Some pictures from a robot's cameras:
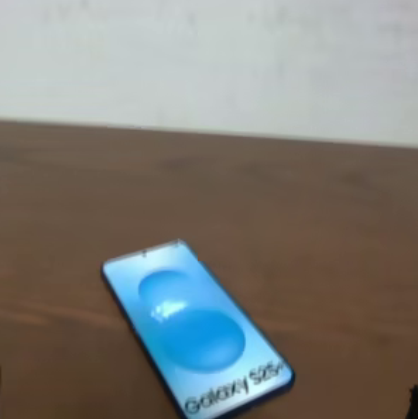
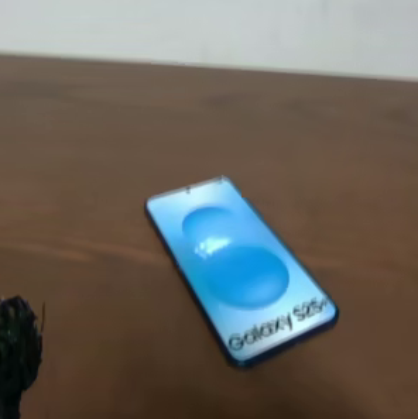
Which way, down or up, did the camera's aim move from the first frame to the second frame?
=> Down.
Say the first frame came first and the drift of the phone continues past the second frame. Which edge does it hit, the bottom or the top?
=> The top.
